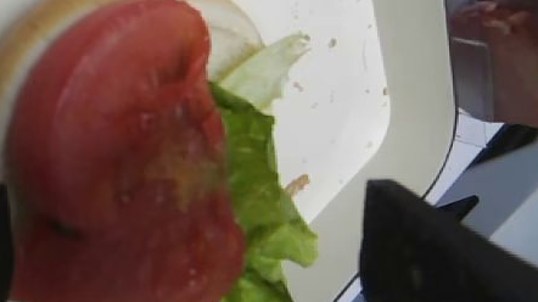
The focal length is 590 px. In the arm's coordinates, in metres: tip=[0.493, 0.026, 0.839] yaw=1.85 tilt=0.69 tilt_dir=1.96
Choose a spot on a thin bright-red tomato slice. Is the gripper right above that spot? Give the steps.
Thin bright-red tomato slice: at (124, 169)
Going straight down, the gripper lands at: (131, 189)
Error right in the picture ≈ -0.001 m
Error up in the picture ≈ 0.004 m
Picture right, in the arm's axes = (cos(yaw), sin(yaw)) = (cos(1.85), sin(1.85)) = (-0.276, 0.961)
Picture up, in the arm's axes = (-sin(yaw), cos(yaw)) = (-0.961, -0.276)
Move = error right × picture right + error up × picture up = -0.001 × (-0.276, 0.961) + 0.004 × (-0.961, -0.276) = (-0.004, -0.002) m
Target = tip + move = (0.493, 0.026) + (-0.004, -0.002) = (0.489, 0.024) m
Distance to move = √((-0.004)² + (-0.002)²) = 0.004 m
Lined up (within 0.02 m)? 0.004 < 0.02, so yes
